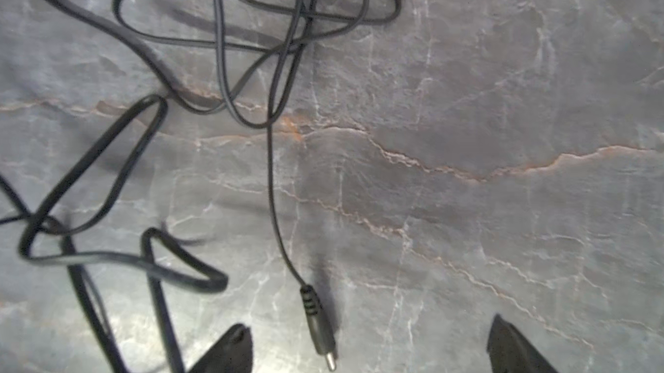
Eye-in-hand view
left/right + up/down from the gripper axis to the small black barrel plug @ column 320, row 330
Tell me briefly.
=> Move the gripper 1.8 centimetres left and 2.6 centimetres down.
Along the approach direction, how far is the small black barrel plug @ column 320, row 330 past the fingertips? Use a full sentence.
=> The forward offset of the small black barrel plug @ column 320, row 330 from the gripper's fingertips along the gripper's pointing direction is 2.3 centimetres.
